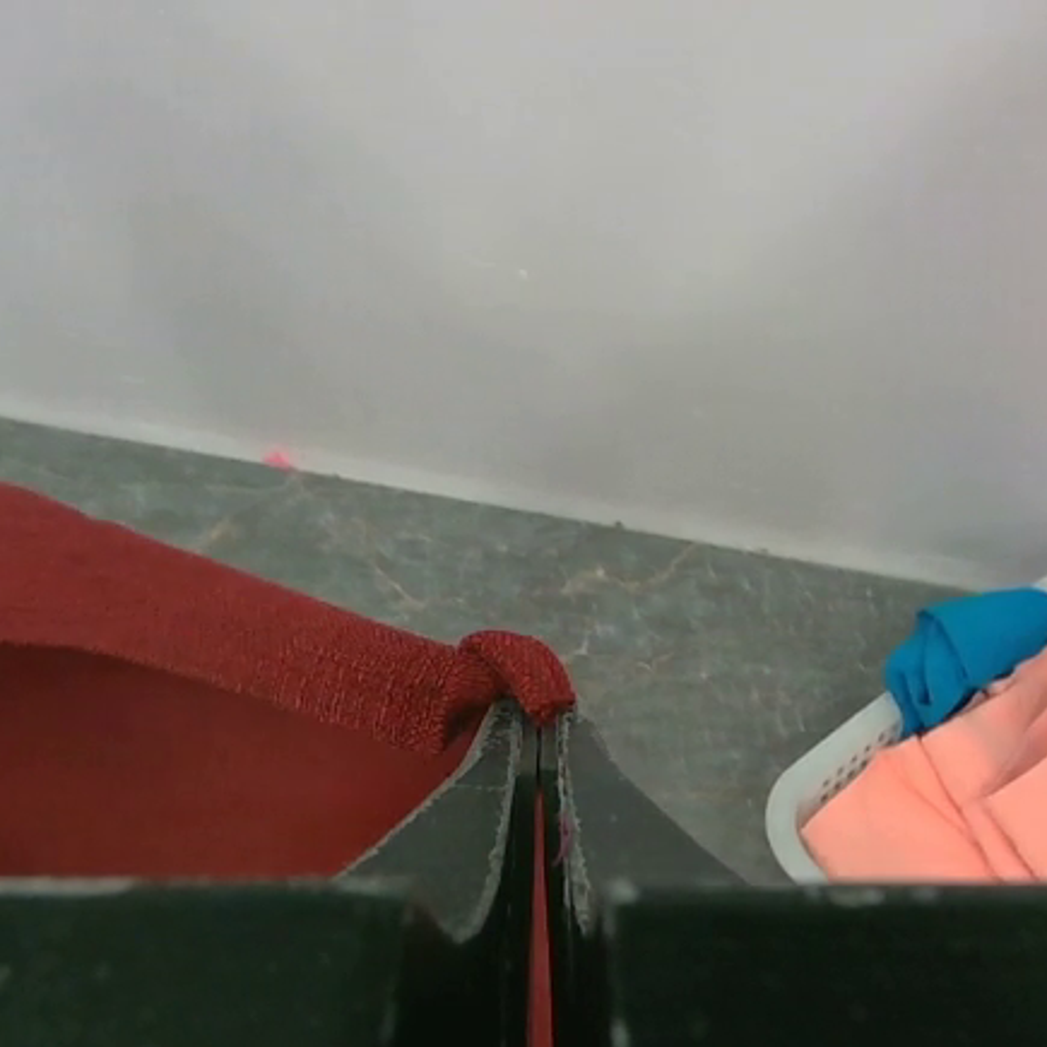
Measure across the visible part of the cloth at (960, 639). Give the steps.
True size ~ 5.2 cm
Endpoints: (935, 604), (991, 682)
Size in the image = sqrt((991 - 935)**2 + (682 - 604)**2) = 96 px
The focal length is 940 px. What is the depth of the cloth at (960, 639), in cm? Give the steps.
Distance = focal length * true size / size in the image = 940 * 5.2 / 96 = 50.9 cm
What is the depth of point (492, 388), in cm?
63.3
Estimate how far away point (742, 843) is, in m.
0.561
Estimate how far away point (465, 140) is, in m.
0.493
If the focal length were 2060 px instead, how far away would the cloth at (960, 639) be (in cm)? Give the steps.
Distance = focal length * true size / size in the image = 2060 * 5.2 / 96 = 111.6 cm
